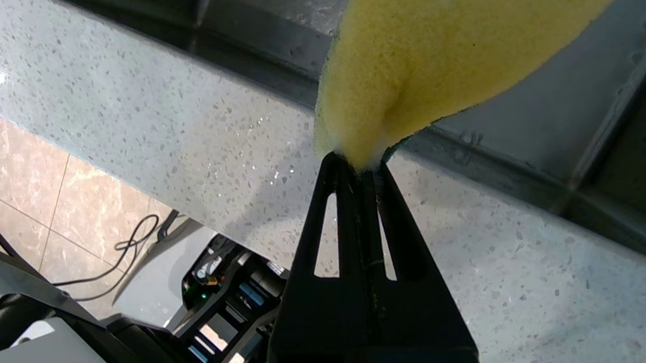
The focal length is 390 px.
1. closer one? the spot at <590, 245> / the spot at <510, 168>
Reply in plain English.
The spot at <590, 245> is closest.
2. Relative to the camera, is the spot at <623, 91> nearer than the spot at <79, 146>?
nope
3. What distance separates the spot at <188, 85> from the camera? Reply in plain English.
24.6 cm or so.
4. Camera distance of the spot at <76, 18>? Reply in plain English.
Estimated at 25.8 cm.
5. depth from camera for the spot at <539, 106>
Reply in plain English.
It's 39.1 cm away.
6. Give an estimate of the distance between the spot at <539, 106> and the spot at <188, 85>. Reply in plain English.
The distance is about 33.8 cm.
